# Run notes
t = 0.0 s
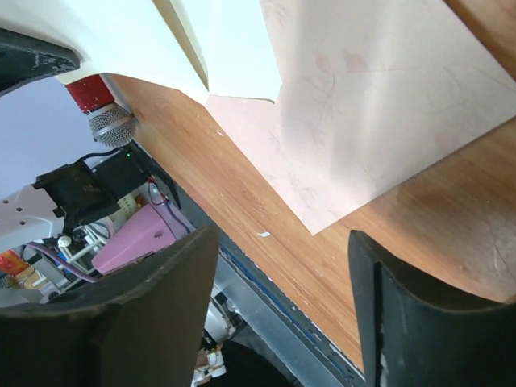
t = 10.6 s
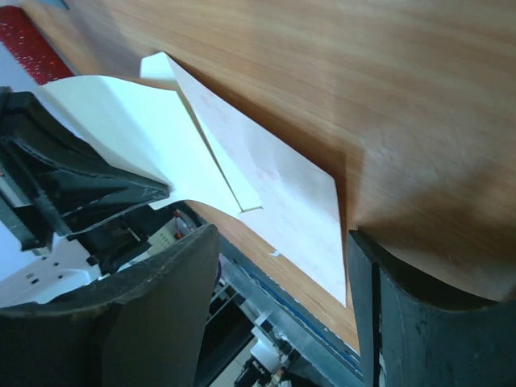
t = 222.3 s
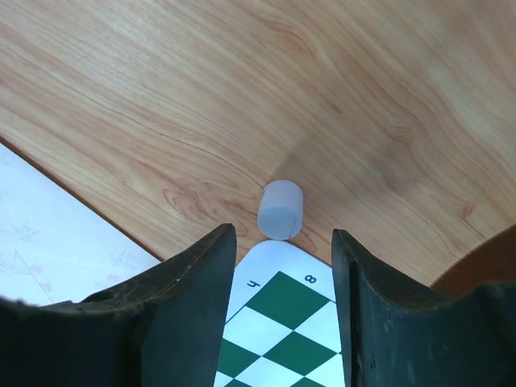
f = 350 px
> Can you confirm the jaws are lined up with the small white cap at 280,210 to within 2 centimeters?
yep
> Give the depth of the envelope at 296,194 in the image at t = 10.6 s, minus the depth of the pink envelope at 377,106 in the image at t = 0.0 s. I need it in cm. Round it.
5 centimeters
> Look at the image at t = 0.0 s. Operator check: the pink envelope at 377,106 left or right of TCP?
right
